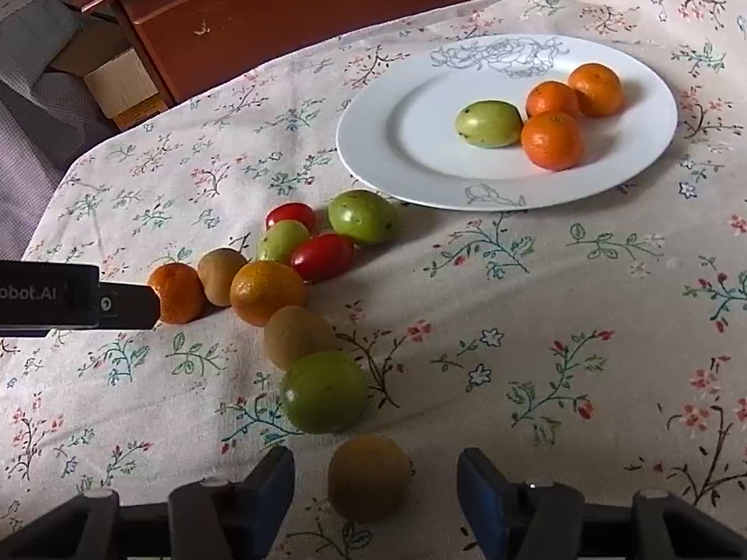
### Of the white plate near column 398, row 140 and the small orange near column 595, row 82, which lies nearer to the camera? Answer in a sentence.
For the white plate near column 398, row 140 versus the small orange near column 595, row 82, closer to the camera is the small orange.

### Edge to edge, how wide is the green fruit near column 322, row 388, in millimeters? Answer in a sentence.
The physical width of the green fruit near column 322, row 388 comes out to 32 mm.

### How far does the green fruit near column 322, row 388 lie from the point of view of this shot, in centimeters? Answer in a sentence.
The distance between the lens and the green fruit near column 322, row 388 is 18.7 cm.

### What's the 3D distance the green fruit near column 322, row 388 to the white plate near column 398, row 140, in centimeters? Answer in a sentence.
distance from the green fruit near column 322, row 388 to the white plate near column 398, row 140 is roughly 17.9 cm

